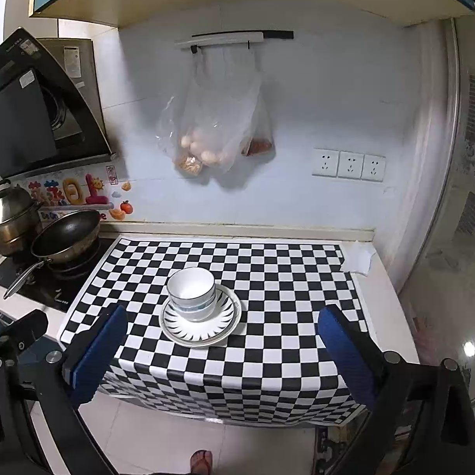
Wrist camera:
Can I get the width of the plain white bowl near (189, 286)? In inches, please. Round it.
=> 4
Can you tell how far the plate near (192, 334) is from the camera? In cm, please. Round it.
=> 51
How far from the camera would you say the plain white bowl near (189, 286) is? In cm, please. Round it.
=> 52
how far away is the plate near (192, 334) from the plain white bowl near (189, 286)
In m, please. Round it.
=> 0.11
